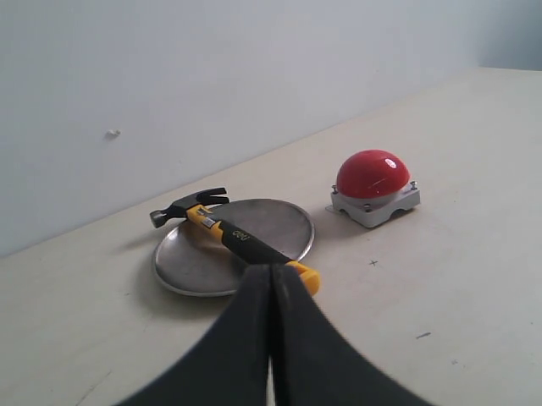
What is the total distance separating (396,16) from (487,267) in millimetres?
634

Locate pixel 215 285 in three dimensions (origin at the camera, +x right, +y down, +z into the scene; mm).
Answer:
(-59, 111, 457)

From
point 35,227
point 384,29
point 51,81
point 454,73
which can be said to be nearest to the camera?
point 51,81

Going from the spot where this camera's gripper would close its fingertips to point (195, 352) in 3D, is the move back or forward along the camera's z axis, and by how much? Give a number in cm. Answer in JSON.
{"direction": "back", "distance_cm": 4.6}

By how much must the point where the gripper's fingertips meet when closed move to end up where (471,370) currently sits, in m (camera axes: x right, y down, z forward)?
(0.151, 0.109, 0.200)

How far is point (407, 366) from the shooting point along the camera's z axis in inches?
13.05

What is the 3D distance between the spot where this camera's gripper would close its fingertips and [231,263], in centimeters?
38.0

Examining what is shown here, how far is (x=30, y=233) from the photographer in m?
0.635

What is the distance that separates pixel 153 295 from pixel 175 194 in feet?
0.874

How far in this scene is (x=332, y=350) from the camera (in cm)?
7.5

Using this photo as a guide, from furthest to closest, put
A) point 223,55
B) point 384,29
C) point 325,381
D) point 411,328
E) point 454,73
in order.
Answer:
point 454,73
point 384,29
point 223,55
point 411,328
point 325,381

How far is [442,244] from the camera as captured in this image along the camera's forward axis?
461 mm

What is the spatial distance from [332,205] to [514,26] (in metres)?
0.879

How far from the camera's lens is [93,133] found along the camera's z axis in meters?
0.636

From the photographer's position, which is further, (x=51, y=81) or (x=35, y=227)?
(x=35, y=227)

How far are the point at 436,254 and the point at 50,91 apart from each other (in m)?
0.544

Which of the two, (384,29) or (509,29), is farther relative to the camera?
(509,29)

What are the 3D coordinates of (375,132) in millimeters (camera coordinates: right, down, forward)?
(203, -99, 800)

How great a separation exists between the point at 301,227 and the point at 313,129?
37.9cm

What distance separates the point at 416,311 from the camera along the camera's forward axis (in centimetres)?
38.1

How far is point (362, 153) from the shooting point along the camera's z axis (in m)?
0.533

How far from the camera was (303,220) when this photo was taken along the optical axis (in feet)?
1.745

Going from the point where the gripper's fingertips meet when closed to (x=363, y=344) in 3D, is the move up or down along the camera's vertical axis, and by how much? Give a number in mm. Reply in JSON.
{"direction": "down", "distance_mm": 106}

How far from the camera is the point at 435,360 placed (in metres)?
0.332

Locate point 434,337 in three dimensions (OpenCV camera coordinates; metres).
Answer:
(0.139, 0.128, 0.353)

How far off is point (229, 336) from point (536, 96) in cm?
92.4

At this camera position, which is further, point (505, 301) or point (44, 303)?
point (44, 303)
